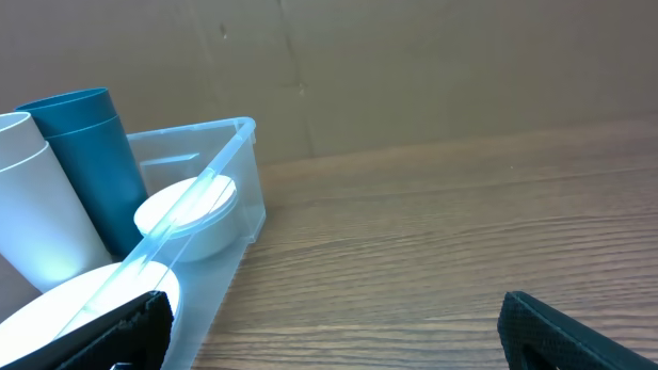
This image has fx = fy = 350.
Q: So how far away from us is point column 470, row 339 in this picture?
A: 27.0cm
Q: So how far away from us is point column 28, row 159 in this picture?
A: 31.6cm
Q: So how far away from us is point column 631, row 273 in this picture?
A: 29.4cm
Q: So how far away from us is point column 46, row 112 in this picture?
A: 35.2cm
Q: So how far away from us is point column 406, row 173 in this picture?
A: 52.3cm
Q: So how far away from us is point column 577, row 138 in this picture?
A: 52.3cm
